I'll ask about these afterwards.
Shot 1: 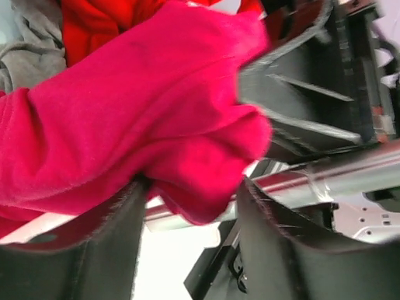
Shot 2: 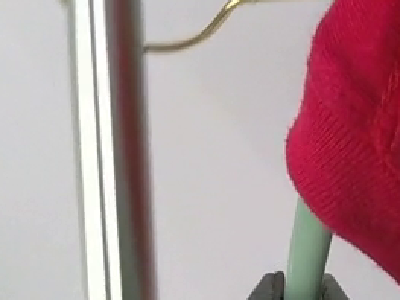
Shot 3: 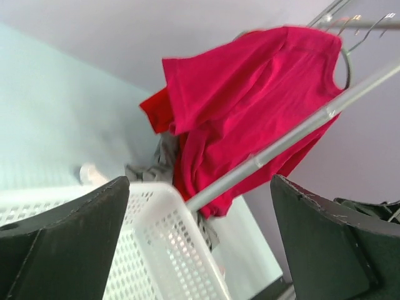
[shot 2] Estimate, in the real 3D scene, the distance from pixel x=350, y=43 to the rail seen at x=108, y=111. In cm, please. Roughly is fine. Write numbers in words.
Five centimetres

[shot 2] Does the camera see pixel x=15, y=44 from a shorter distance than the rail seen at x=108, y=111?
No

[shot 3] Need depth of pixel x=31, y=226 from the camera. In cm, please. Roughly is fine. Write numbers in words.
Seven centimetres

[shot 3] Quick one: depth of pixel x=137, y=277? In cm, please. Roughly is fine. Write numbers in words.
Forty centimetres

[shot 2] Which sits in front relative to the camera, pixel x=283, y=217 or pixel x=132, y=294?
Pixel x=132, y=294

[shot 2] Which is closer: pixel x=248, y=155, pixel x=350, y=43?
Pixel x=350, y=43

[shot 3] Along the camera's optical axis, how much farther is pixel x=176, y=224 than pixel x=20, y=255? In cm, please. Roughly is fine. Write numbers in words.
Thirty-seven centimetres

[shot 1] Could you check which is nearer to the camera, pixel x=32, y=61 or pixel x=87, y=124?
Pixel x=87, y=124

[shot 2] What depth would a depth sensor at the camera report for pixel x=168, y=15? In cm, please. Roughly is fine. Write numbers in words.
Fifty-three centimetres

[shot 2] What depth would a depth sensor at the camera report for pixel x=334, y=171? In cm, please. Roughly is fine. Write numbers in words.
Ten centimetres

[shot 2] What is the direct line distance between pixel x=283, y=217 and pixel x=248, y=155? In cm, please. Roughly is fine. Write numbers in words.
Ten centimetres

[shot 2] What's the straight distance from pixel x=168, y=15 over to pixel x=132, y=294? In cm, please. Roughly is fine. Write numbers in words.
Forty-three centimetres

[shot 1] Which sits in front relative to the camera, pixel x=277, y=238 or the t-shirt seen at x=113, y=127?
Pixel x=277, y=238

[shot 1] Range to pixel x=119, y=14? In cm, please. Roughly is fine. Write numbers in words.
Thirty-five centimetres

